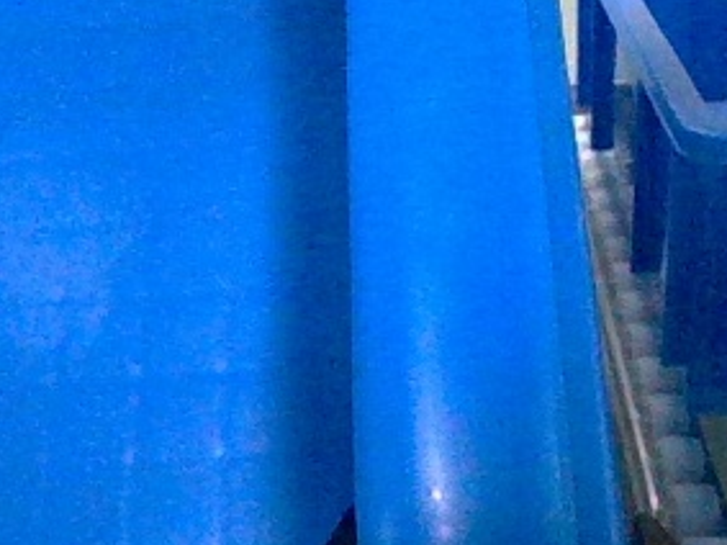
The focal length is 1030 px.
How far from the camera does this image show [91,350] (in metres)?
0.255

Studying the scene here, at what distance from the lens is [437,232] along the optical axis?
8.0cm

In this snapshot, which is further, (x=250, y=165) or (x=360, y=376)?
(x=250, y=165)

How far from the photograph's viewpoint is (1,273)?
266 millimetres

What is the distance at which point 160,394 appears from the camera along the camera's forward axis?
248 millimetres

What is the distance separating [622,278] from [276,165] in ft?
1.334

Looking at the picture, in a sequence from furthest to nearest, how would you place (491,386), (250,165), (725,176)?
(725,176), (250,165), (491,386)

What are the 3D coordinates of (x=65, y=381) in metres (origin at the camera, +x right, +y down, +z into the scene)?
(-0.072, 0.027, 0.252)

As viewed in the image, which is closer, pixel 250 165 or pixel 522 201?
pixel 522 201

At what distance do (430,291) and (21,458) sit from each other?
19.2 cm

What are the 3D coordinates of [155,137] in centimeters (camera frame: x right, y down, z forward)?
(-5.5, -3.6, 27.6)

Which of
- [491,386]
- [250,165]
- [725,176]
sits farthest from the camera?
[725,176]

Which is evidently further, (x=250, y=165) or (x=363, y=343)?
(x=250, y=165)

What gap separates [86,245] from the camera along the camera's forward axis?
0.875 ft

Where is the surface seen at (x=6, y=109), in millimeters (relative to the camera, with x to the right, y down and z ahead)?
(-96, -44, 282)

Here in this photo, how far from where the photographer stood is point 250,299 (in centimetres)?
25.6

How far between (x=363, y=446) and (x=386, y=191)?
2.0 centimetres

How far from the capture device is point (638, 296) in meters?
0.611

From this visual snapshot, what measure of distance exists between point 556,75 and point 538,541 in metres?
0.040

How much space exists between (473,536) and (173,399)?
0.183m

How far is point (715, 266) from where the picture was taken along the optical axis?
1.552ft

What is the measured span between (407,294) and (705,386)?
0.482 m

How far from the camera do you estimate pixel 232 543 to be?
0.754ft
